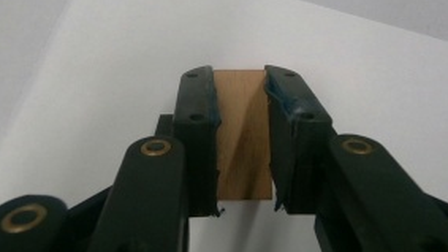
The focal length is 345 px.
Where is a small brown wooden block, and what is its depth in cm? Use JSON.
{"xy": [244, 143], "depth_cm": 10.2}
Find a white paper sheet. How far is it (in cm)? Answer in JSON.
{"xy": [366, 72], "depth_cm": 11.9}
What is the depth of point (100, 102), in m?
0.119
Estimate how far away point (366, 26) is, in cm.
12.3
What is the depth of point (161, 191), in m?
0.064
